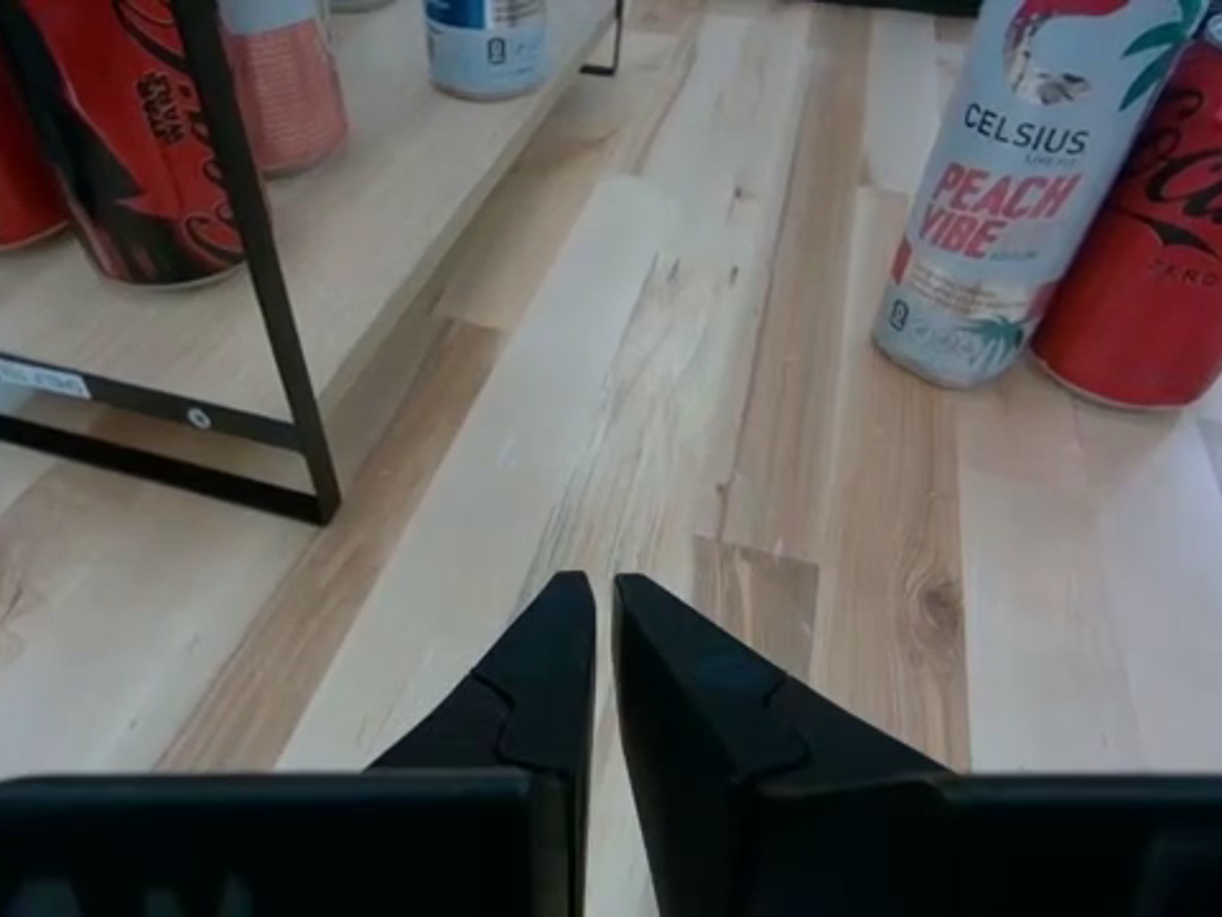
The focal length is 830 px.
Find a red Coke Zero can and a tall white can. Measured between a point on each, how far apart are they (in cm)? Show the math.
Red Coke Zero can: at (95, 52), depth ~ 22.6 cm
Tall white can: at (1067, 62), depth ~ 23.0 cm
Difference in the image plane ~ 27.3 cm
Depth difference = 23.0 - 22.6 = 0.4 cm
Distance = sqrt(difference in the image plane**2 + depth difference**2) = sqrt(27.3**2 + 0.4**2) = 27.3 cm
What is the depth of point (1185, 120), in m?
0.25
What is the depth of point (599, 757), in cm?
21.5
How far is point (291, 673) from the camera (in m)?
0.23
